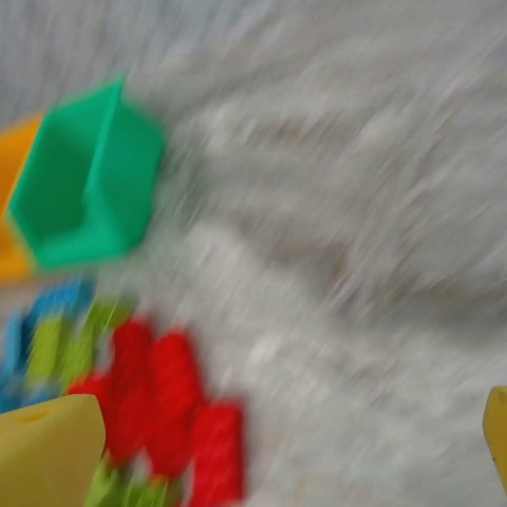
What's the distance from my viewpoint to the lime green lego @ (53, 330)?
39.6 centimetres
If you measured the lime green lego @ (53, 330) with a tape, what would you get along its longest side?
6.9 centimetres
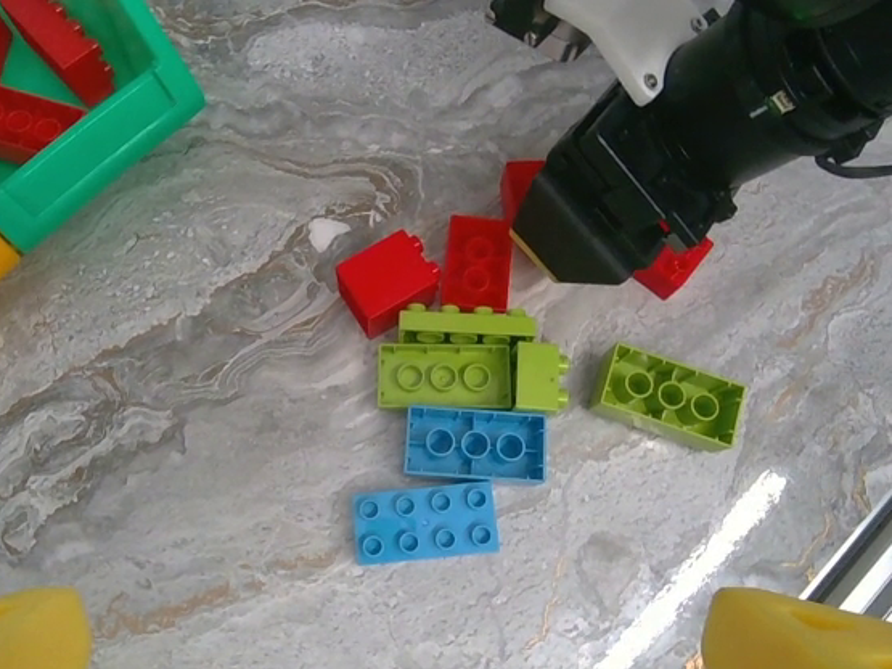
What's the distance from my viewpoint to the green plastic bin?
29.4 centimetres
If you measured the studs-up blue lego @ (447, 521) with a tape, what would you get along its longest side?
6.2 centimetres
